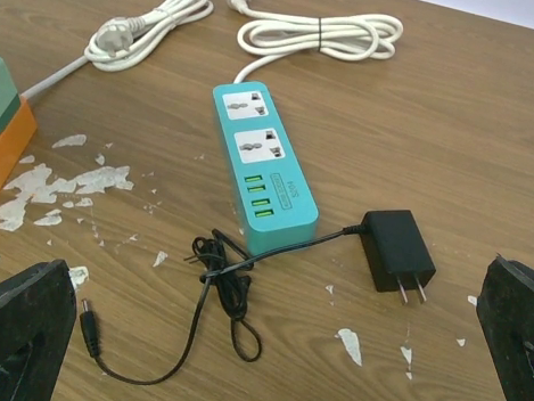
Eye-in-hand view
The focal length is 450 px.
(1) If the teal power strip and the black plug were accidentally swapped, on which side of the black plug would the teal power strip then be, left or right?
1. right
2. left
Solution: 1
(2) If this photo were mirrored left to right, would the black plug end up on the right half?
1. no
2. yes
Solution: 1
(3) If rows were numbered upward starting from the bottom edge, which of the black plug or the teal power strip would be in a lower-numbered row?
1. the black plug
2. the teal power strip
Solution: 1
